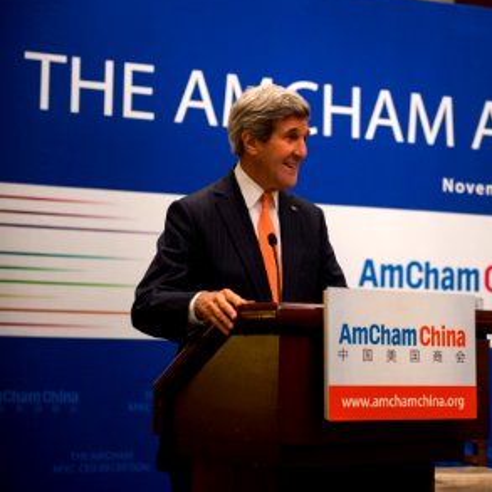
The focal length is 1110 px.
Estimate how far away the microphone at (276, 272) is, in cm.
246.7
